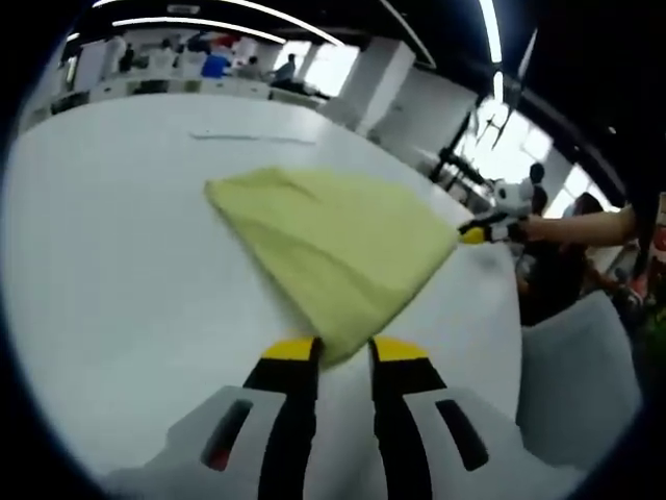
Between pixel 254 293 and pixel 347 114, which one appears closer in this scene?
pixel 254 293

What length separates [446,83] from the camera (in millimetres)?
3403

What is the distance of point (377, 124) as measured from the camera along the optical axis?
404.9cm

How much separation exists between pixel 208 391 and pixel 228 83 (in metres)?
2.41

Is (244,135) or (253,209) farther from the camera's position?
(244,135)

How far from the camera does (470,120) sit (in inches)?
29.52

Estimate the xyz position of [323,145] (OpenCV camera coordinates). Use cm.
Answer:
(-4.6, -24.0, 49.9)

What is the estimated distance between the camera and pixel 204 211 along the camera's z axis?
0.560ft

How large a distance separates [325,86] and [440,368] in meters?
5.62

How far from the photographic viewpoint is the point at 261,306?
0.13m

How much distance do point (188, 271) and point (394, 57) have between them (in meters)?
4.65

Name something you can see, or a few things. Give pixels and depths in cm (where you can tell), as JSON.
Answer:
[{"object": "bare forearm", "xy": [583, 226]}, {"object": "white table", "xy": [114, 260]}, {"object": "yellow garment", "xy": [338, 245], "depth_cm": 20.3}]

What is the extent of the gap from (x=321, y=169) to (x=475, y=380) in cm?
35.9

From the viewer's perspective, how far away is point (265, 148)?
34.4 centimetres

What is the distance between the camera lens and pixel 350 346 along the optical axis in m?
0.13

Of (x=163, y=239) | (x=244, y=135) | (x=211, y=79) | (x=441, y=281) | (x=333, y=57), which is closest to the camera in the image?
(x=163, y=239)

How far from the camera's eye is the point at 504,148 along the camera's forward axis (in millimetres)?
3086

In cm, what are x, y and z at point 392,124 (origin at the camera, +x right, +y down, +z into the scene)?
(112.7, -265.2, 430.9)
